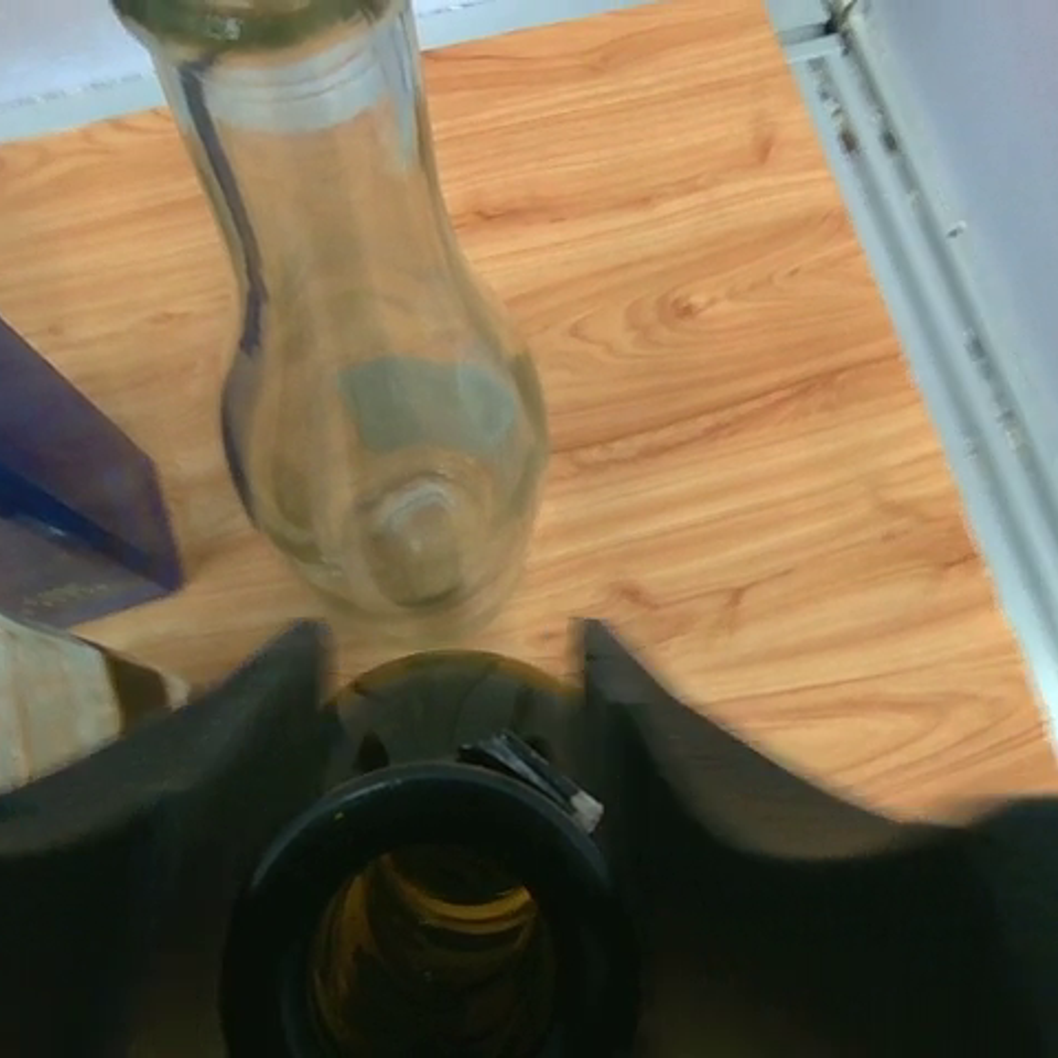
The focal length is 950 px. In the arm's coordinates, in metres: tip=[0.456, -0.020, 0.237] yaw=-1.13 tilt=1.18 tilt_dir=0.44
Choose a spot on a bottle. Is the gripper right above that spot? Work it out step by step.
Bottle: pixel (382, 391)
Spot straight below the gripper: (468, 753)
Offset right in the image ~ -0.013 m
Offset up in the image ~ 0.049 m
Image right, in the arm's axes = (cos(yaw), sin(yaw)) = (cos(-1.13), sin(-1.13)) = (0.427, -0.904)
Image up, in the arm's axes = (-sin(yaw), cos(yaw)) = (0.904, 0.427)
Move = offset right * image right + offset up * image up = -0.013 * (0.427, -0.904) + 0.049 * (0.904, 0.427) = (0.039, 0.033) m
Target = tip + move = (0.456, -0.020) + (0.039, 0.033) = (0.495, 0.013) m
Distance to move = sqrt(0.039**2 + 0.033**2) = 0.051 m
Lined up (within 0.02 m)? 0.051 >= 0.02, so no
